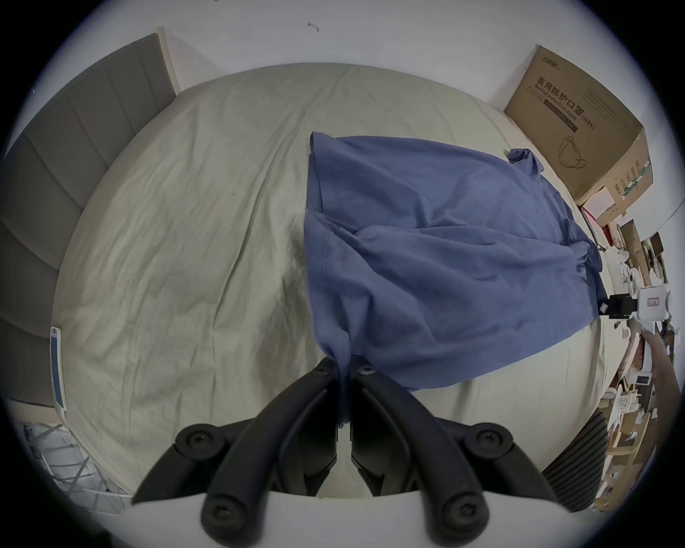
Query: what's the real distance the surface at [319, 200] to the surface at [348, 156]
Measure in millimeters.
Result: 67mm
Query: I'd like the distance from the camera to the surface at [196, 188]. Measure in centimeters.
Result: 20.4cm
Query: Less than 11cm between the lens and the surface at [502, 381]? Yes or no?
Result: no
